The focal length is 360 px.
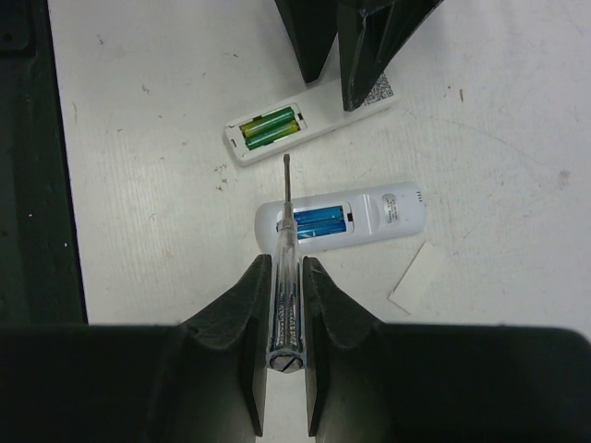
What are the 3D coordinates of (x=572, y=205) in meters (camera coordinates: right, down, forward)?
(0.269, -0.014, 0.348)

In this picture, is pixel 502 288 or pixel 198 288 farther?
pixel 502 288

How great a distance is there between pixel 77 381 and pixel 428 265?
0.32m

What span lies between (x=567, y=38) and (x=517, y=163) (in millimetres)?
140

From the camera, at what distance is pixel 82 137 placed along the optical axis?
0.939 feet

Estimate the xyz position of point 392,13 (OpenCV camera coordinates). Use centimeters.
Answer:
(6.1, -12.7, 22.0)

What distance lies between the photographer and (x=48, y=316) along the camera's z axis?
27.5 cm

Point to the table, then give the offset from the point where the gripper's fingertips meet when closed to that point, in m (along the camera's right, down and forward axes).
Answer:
(139, 185), offset (-0.120, -0.047, 0.142)

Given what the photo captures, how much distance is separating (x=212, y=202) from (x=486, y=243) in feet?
0.81

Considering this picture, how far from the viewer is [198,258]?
295 mm

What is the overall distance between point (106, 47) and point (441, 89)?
292 millimetres

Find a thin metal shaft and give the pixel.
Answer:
[287, 182]

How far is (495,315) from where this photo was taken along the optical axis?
330mm

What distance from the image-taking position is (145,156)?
292mm

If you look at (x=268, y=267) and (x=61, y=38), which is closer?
(x=268, y=267)

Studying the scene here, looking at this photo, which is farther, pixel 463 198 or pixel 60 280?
pixel 463 198

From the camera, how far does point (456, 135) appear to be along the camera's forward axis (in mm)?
333

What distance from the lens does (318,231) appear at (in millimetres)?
289

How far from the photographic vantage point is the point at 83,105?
11.32 inches
